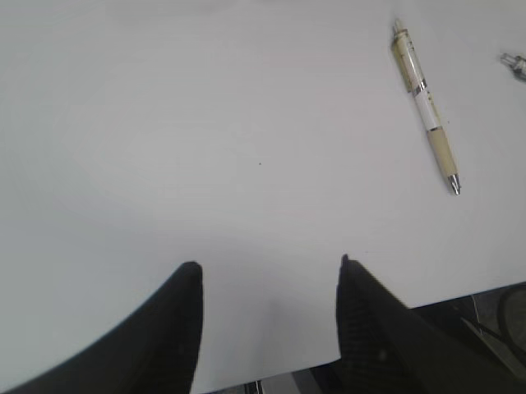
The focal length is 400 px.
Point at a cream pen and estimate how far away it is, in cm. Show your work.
Location: (425, 103)
Edges: (394, 26), (456, 194)
Size in pixels = √((456 − 394)² + (194 − 26)²) = 179 px
Real size ≈ 14.4 cm
Distance = focal length × real size / size in pixels = 400 × 14.4 / 179 = 32.2 cm
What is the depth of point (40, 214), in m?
0.294
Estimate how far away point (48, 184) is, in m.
0.296
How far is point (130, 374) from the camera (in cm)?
6.6
